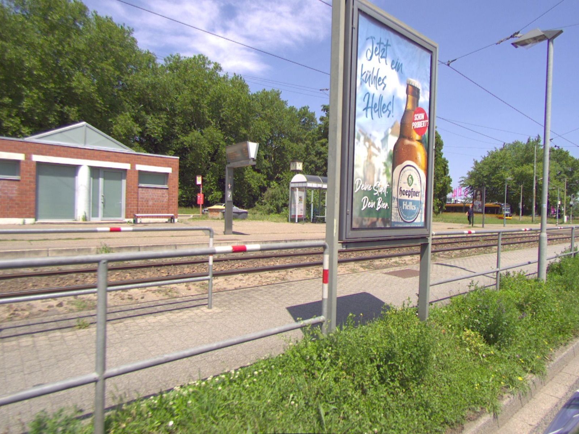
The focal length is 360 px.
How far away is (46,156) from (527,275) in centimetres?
1729

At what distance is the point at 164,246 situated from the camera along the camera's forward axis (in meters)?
10.1

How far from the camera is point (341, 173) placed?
282 centimetres

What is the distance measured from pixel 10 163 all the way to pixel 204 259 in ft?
38.0

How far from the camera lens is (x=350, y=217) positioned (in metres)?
2.92

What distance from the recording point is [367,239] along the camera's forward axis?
3.05 m

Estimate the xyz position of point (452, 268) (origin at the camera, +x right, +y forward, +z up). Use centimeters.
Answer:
(330, 717, -101)

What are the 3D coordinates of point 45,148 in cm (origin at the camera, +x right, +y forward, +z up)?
(-1014, 1525, 273)

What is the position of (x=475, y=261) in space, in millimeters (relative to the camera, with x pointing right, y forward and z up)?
(4406, 8379, -1007)

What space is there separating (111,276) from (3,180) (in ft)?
37.5

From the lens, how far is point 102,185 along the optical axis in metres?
16.9

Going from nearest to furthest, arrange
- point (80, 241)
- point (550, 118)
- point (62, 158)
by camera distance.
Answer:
point (550, 118), point (80, 241), point (62, 158)

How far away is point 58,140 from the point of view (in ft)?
51.4

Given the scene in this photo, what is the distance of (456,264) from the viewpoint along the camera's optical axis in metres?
7.75

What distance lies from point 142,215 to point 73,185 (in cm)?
317

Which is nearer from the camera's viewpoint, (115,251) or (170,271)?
(170,271)

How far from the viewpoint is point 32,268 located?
7.61 metres

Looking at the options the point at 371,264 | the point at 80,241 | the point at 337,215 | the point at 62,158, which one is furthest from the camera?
the point at 62,158

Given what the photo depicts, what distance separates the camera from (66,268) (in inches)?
307

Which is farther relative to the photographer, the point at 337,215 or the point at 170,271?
the point at 170,271

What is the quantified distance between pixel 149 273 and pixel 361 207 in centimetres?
554

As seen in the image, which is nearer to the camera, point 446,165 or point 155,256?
point 155,256

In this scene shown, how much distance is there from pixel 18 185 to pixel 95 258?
9.24 metres
